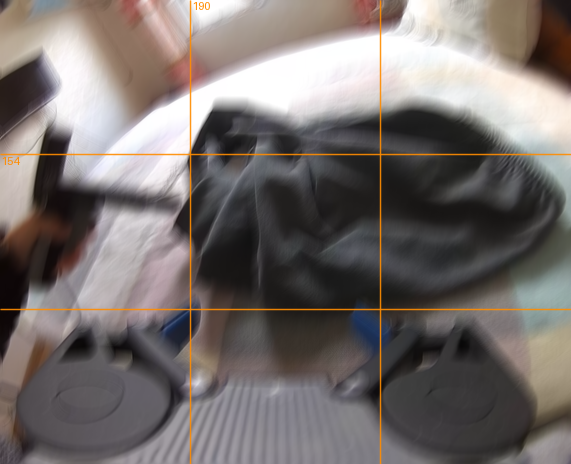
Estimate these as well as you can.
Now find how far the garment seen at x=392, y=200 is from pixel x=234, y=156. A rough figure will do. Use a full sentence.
The segment joining pixel x=234, y=156 and the garment seen at x=392, y=200 has a length of 28 cm.
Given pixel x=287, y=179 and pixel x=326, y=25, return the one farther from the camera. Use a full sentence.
Comparing how far pixel x=287, y=179 and pixel x=326, y=25 are from the camera, the farther is pixel x=326, y=25.
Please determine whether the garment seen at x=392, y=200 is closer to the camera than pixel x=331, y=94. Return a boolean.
True
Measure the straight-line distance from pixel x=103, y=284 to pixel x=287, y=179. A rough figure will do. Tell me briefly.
Straight-line distance, pixel x=103, y=284 to pixel x=287, y=179: 34 cm.
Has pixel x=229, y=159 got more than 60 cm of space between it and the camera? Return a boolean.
False
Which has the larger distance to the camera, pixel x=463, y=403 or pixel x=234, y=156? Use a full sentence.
From the camera's viewpoint, the farther of pixel x=463, y=403 and pixel x=234, y=156 is pixel x=234, y=156.
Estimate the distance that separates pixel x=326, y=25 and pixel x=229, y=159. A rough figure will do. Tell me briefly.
The 3D distance between pixel x=326, y=25 and pixel x=229, y=159 comes to 227 cm.
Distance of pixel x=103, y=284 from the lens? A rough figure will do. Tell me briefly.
The camera sees pixel x=103, y=284 at a depth of 36 cm.
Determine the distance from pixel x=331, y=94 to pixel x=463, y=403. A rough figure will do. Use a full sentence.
In the real scene, pixel x=331, y=94 and pixel x=463, y=403 are separated by 56 cm, point to point.
